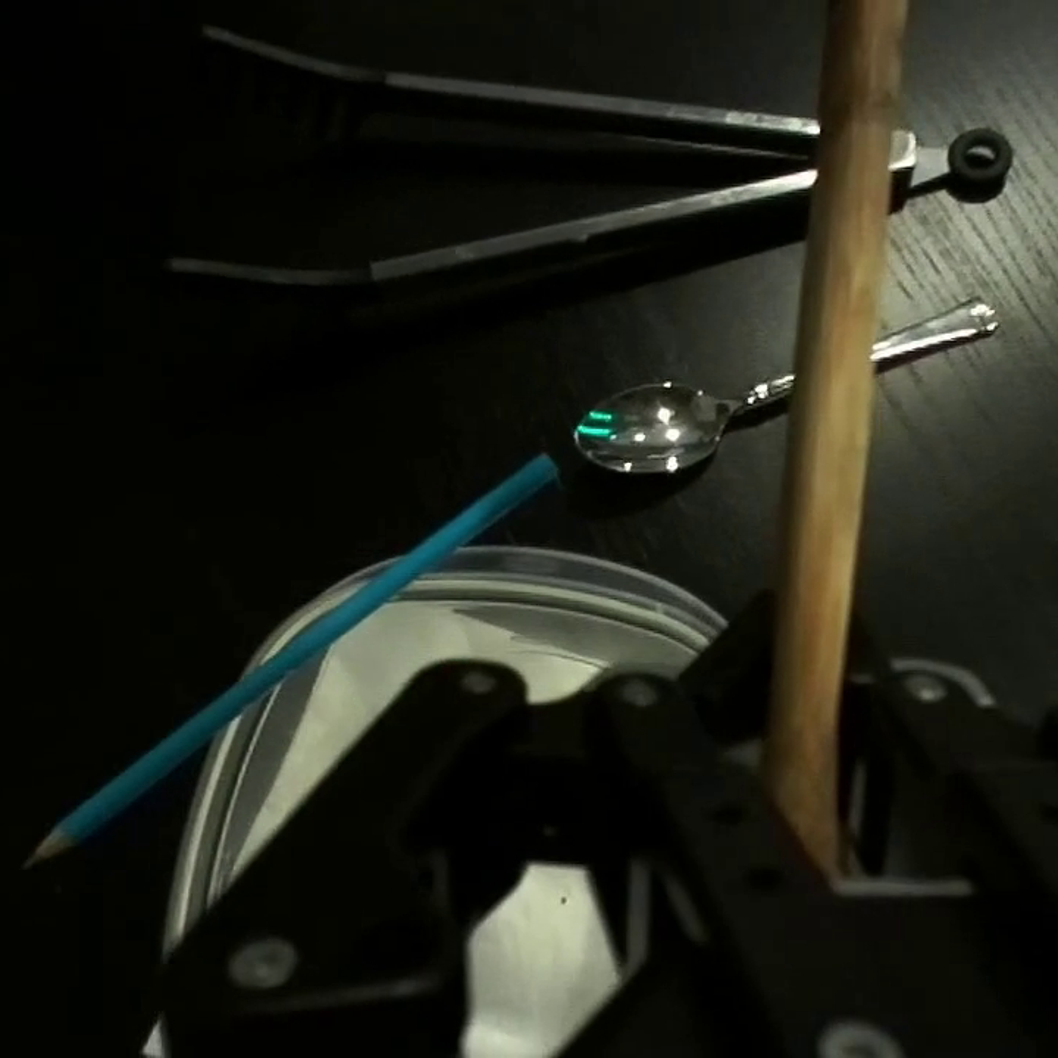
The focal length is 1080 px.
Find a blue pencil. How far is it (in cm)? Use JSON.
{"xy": [300, 647], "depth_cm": 28.6}
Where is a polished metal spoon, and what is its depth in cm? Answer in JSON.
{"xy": [651, 428], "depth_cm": 39.1}
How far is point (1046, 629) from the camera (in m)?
0.356
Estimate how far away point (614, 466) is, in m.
0.385
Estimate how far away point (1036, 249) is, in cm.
40.6
